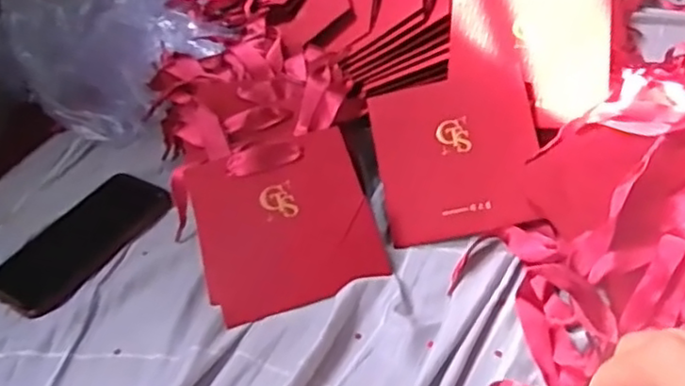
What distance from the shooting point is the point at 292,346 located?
0.507 metres

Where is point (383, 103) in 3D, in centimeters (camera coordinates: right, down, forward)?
(3.8, -8.1, 59.7)

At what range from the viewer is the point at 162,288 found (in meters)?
0.564

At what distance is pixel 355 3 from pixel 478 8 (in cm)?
18.7

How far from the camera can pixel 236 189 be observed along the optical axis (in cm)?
56.2

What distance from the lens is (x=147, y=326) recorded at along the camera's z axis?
538mm

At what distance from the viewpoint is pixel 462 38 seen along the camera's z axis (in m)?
0.599

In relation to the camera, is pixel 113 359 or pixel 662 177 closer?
pixel 662 177

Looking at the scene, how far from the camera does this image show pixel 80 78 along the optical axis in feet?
2.452

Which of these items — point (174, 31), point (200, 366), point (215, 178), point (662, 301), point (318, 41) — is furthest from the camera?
point (174, 31)

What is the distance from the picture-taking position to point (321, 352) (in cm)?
48.6

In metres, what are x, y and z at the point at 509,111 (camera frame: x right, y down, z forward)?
(0.148, -0.072, 0.575)

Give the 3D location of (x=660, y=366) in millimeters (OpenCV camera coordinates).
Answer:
(122, 66, 244)

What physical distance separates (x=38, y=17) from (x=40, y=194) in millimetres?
213

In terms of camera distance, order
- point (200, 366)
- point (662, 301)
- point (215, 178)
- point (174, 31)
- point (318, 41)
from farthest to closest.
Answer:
point (174, 31) → point (318, 41) → point (215, 178) → point (200, 366) → point (662, 301)

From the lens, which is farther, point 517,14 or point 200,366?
point 517,14

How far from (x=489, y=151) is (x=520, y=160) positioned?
2.9 cm

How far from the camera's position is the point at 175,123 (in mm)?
639

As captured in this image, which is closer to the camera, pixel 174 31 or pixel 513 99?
pixel 513 99

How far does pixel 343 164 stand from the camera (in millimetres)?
559

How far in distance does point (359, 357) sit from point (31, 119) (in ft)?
1.803

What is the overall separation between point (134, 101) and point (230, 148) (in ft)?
0.647

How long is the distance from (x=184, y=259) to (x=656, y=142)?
400 mm
